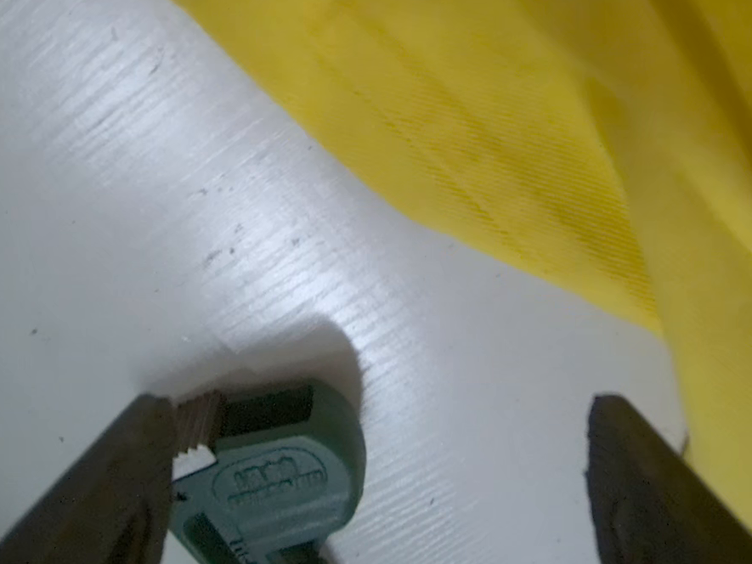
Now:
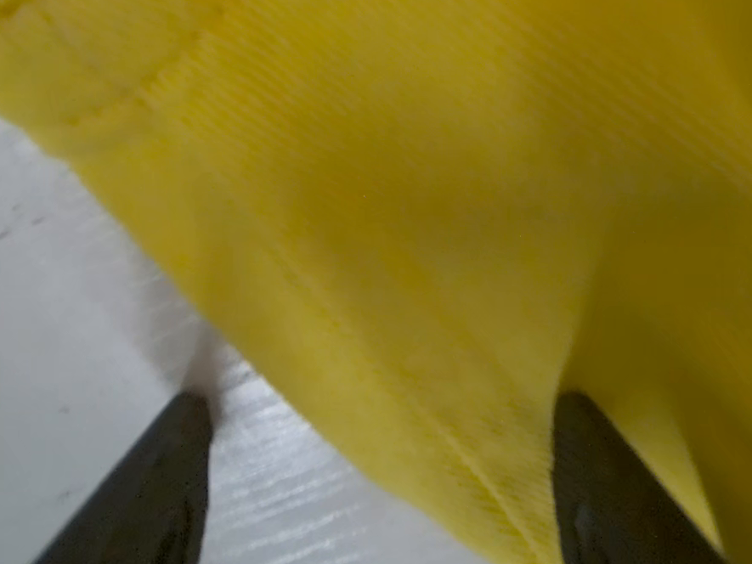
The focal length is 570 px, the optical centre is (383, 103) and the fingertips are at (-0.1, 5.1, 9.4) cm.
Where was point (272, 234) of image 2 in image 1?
[304, 32]
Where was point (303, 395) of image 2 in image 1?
[346, 152]
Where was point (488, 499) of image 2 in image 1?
[479, 211]
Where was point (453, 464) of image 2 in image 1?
[451, 187]
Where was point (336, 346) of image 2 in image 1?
[360, 109]
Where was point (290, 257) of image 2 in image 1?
[318, 46]
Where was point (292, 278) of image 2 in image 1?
[322, 62]
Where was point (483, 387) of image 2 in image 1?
[459, 126]
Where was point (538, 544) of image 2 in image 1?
[523, 238]
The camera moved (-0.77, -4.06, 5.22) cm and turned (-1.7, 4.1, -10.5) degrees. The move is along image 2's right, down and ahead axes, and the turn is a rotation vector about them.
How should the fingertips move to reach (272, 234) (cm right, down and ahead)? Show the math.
Match in image 1: (304, 32)
Lens distortion: small
With the camera's turn undone = (304, 32) rotated by (1.7, -4.1, 10.5) degrees = (278, -3)
Shift in y = -3 − 234 = -237 px
Pixels from centre = -3 − 103 = -106 px
Depth = (focal length × move down − pixels from centre × move ahead) ÷ shift = (570 × (-4.06) − (-106) × 5.22) ÷ (-237) = (-2314.2 − (-553.32)) ÷ (-237) = -1760.88 ÷ (-237) = 7.4 cm
Right of the camera = (x − centre x) × depth ÷ focal length = (272 − 383) × 7.4 ÷ 570 = -1.4 cm
Down from the camera = (y − centre y) × depth ÷ focal length = (234 − 103) × 7.4 ÷ 570 = 1.7 cm
Offset = (right, down, depth) − fingertips = (-1.4, 1.7, 7.4) − (-0.1, 5.1, 9.4) = (-1.3, -3.4, -2.0) cm
If I closed now, would that point be between the fingertips? no
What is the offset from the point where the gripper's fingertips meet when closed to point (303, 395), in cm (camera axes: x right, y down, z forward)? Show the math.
Match in image 1: (346, 152)
Lens distortion: small
With the camera's turn undone = (346, 152) rotated by (1.7, -4.1, 10.5) degrees = (298, 124)
Shift in y = 124 − 395 = -271 px
Pixels from centre = 124 − 103 = 21 px
Depth = (focal length × move down − pixels from centre × move ahead) ÷ shift = (570 × (-4.06) − 21 × 5.22) ÷ (-271) = (-2314.2 − 109.62) ÷ (-271) = -2423.82 ÷ (-271) = 8.9 cm
Right of the camera ≈ -1.3 cm
Down from the camera ≈ 4.3 cm
Offset = (right, down, depth) − fingertips = (-1.3, 4.3, 8.9) − (-0.1, 5.1, 9.4) = (-1.2, -0.8, -0.5) cm
If I closed now, would that point be between the fingertips? yes
